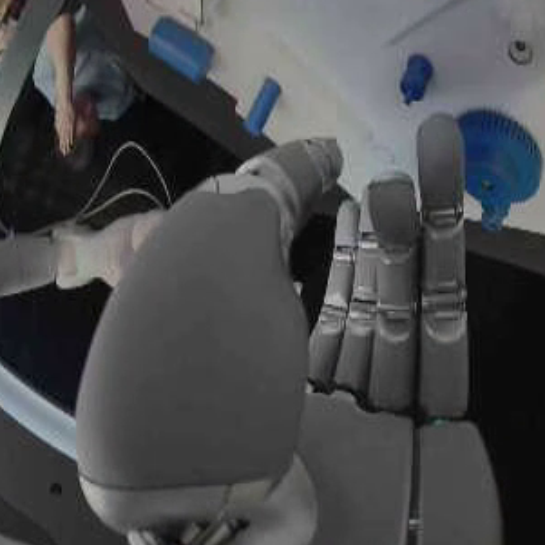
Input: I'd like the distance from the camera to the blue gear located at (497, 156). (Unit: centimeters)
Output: Approximately 8.4 centimeters.
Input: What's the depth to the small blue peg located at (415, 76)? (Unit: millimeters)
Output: Approximately 88 millimeters.
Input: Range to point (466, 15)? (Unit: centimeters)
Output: Approximately 5.4 centimeters.
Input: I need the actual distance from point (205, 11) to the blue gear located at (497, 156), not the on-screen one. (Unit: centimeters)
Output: Approximately 18.6 centimeters.
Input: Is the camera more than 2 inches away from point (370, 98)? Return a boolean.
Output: True
